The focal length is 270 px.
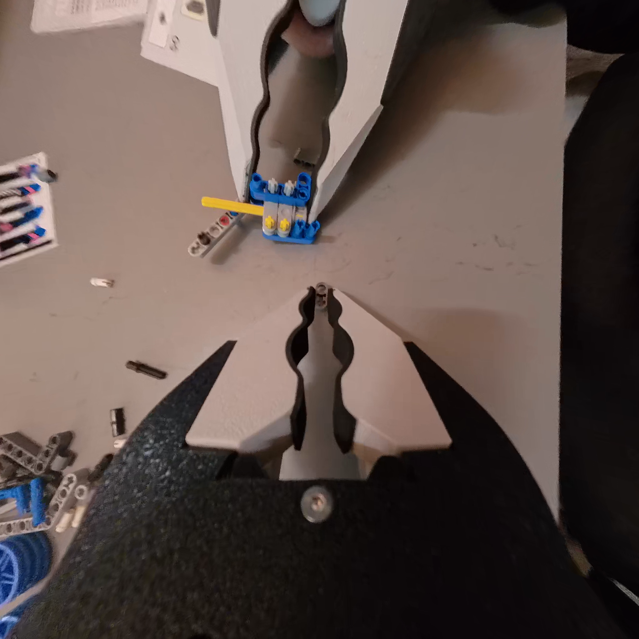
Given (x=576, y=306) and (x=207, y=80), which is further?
(x=207, y=80)

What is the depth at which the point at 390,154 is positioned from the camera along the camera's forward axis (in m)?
0.172

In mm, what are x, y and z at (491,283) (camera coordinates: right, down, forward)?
(98, -20, 152)

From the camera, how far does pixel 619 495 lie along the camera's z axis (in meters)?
0.141

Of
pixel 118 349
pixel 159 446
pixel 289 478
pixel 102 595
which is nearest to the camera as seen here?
pixel 102 595

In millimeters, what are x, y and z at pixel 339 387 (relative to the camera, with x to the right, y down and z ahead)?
(6, 20, 79)

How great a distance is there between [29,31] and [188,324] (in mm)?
296

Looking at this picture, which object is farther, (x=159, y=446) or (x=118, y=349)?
(x=118, y=349)

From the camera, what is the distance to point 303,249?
0.168 meters

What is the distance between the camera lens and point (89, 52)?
0.698 ft

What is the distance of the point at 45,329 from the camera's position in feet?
0.583

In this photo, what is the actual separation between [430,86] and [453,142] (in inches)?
1.75

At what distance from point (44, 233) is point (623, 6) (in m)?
0.408

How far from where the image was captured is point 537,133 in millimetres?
164

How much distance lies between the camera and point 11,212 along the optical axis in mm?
196

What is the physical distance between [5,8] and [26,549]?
0.416 m

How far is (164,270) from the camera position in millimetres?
176
